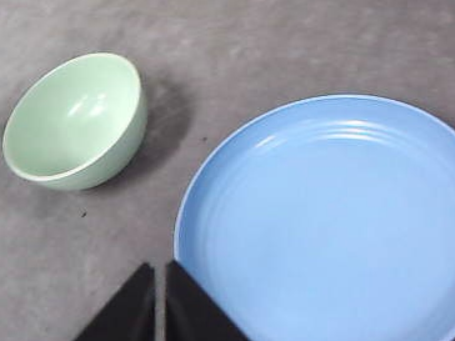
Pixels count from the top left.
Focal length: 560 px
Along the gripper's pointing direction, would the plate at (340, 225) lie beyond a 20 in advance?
no
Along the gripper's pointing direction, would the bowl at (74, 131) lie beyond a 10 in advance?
yes
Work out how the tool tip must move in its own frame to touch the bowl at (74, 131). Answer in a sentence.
Move the gripper 3.2 in left, 4.4 in down and 16.0 in forward.
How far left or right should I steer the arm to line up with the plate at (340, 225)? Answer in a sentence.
I'd say 4.7 in right.
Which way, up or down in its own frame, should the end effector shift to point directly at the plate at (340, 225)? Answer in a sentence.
The gripper should go down.
